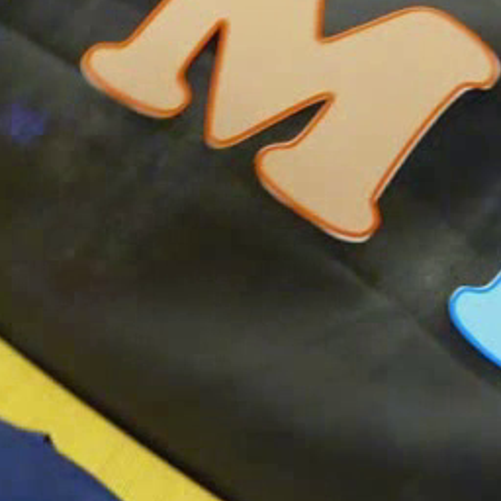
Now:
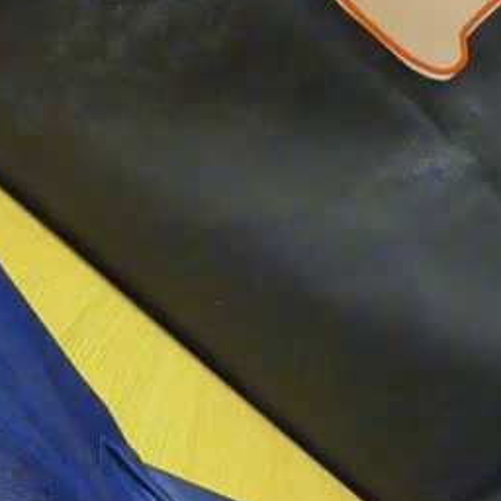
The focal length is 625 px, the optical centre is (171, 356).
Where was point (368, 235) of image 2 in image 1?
[323, 373]
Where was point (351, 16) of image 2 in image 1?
[283, 203]
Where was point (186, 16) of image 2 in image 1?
[160, 218]
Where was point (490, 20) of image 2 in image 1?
[392, 183]
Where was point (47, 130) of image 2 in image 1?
[64, 315]
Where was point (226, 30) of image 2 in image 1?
[191, 226]
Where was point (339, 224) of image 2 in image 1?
[299, 367]
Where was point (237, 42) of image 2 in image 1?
[201, 234]
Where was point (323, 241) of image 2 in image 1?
[289, 382]
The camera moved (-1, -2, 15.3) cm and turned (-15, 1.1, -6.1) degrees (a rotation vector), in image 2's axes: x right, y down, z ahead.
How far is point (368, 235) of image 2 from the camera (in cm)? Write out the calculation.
Match in image 1: (323, 373)
Lens distortion: too large to triangulate
Depth ~ 52.8 cm
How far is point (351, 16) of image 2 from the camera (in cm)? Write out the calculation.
Match in image 1: (283, 203)
Lens distortion: too large to triangulate
Depth ~ 43.2 cm
